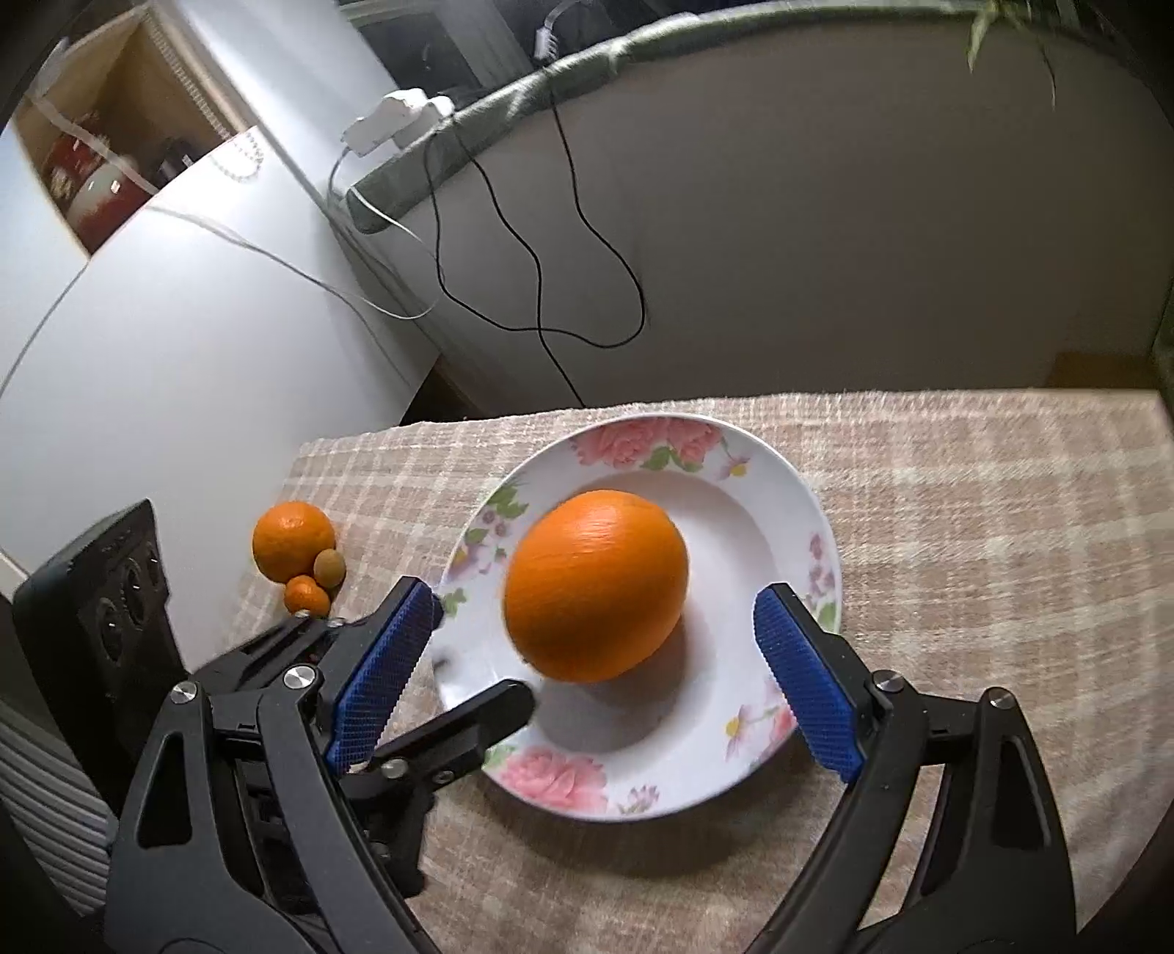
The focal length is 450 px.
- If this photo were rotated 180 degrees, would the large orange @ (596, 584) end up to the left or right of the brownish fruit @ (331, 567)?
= left
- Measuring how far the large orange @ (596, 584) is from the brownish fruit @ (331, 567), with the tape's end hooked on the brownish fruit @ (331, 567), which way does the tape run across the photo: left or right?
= right
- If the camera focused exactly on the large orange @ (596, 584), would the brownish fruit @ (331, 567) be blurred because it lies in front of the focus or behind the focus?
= behind the focus
